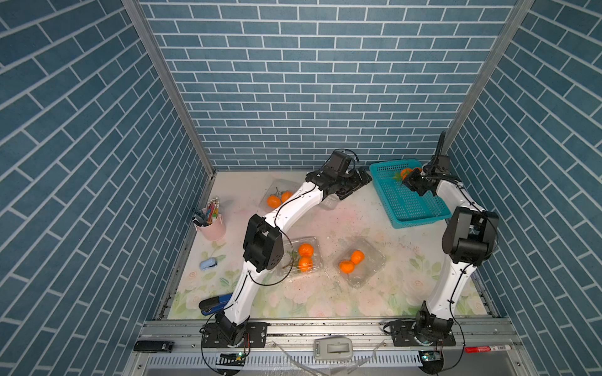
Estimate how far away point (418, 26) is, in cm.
76.6
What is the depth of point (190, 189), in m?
1.09
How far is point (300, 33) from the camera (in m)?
0.78
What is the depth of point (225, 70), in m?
0.87
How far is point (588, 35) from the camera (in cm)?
55.7
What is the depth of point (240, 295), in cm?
61.6
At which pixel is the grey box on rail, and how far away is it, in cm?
(327, 348), 70.6 cm
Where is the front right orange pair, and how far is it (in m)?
(357, 257), 0.877 m
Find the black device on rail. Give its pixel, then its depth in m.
(150, 347), 0.698 m
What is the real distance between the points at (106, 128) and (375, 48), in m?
0.87
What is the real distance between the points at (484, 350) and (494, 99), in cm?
85.5
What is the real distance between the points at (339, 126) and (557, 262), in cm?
85.0
